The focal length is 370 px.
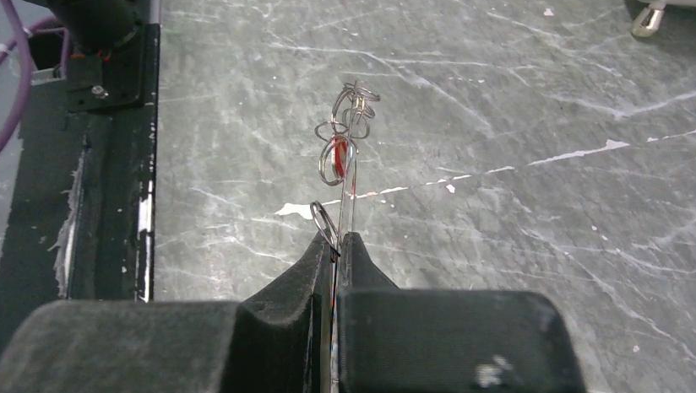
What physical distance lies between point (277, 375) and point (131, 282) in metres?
0.292

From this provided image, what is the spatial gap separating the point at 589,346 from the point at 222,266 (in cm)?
28.4

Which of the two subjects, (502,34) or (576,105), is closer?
(576,105)

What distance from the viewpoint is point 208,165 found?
0.335 m

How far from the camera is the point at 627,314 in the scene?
271 millimetres

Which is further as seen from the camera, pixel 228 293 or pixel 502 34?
pixel 502 34

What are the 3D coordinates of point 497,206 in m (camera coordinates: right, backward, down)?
(0.128, -0.310, 0.008)

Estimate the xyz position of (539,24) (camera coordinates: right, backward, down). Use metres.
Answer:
(0.213, -0.400, -0.193)

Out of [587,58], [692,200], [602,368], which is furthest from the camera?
[587,58]

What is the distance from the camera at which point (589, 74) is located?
0.368m

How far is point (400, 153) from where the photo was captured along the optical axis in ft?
1.097

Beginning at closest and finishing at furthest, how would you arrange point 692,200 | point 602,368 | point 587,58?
point 602,368 → point 692,200 → point 587,58

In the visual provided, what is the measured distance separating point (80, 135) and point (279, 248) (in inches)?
8.83

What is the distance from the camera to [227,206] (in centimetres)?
31.7

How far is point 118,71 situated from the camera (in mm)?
371

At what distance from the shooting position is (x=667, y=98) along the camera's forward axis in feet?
1.160

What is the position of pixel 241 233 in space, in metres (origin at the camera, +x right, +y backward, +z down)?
(-0.089, -0.306, 0.031)

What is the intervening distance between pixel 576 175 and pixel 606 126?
0.224 feet

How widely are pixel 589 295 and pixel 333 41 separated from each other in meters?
0.338

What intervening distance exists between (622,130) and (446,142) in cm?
16.9

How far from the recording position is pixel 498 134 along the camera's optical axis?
34.1 centimetres

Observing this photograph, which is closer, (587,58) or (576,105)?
(576,105)

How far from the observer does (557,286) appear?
281 mm
